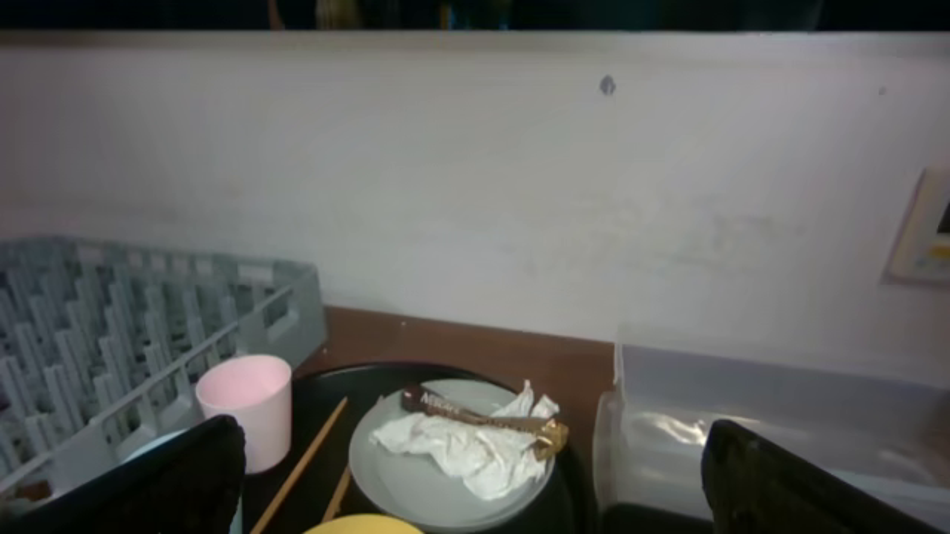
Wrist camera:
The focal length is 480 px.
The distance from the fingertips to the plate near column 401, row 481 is 37.2 cm.
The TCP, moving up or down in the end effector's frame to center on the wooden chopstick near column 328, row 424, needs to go 27.8 cm down.
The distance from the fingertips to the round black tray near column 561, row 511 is 36.0 cm.
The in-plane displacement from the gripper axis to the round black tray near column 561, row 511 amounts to 7.5 cm right and 28.3 cm down.
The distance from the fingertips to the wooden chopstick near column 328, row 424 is 43.8 cm.
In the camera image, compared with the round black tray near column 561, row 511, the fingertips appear higher.
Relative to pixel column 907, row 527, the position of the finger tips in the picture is higher.
